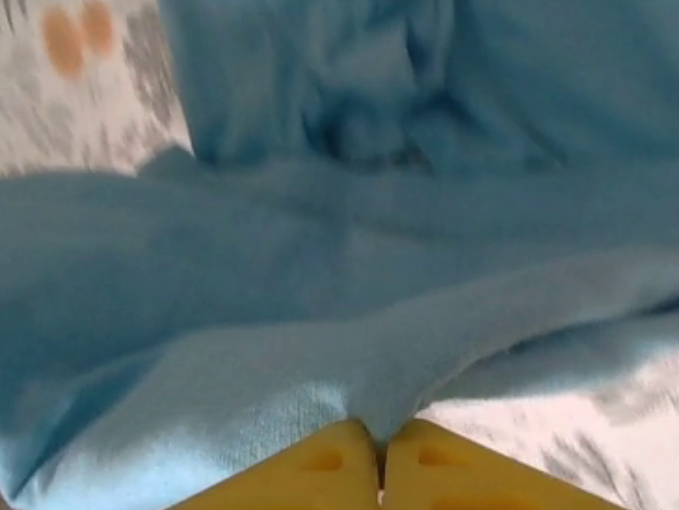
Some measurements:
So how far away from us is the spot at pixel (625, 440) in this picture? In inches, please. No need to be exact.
about 10 inches
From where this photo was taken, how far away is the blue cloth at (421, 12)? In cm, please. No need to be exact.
about 22 centimetres
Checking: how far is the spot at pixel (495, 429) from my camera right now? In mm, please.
about 283 millimetres
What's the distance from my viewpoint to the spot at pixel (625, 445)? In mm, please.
about 246 millimetres
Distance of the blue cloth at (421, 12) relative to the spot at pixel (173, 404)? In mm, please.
about 144 millimetres
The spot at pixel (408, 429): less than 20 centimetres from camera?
yes
